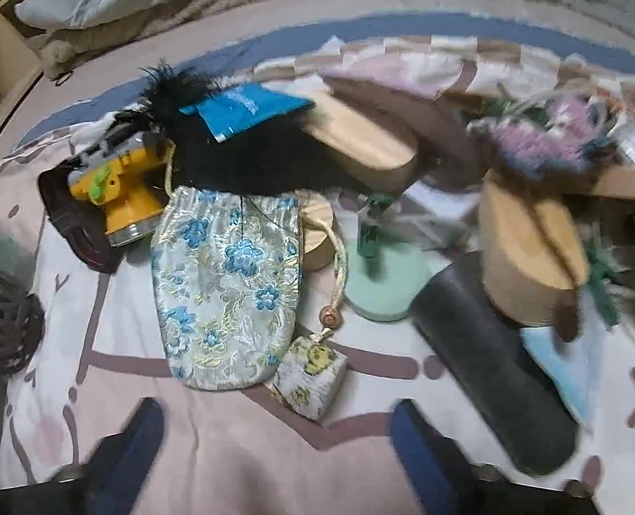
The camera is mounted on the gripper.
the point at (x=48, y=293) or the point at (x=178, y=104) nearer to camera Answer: the point at (x=178, y=104)
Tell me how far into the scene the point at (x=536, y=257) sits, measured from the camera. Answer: about 11.3 centimetres
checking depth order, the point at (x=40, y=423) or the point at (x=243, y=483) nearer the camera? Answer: the point at (x=243, y=483)
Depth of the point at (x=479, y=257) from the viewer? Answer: about 14.3 centimetres
